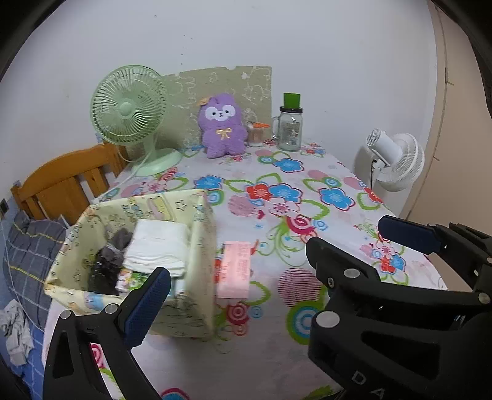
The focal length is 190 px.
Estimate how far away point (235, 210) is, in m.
0.356
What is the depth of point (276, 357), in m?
0.162
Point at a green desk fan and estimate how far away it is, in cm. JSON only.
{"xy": [128, 100], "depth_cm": 31.7}
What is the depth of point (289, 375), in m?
0.144
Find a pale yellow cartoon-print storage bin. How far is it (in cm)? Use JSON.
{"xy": [187, 314], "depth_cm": 13.4}
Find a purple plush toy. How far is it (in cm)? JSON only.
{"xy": [219, 115], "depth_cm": 51.3}
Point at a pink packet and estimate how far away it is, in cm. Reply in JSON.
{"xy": [233, 285], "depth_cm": 23.5}
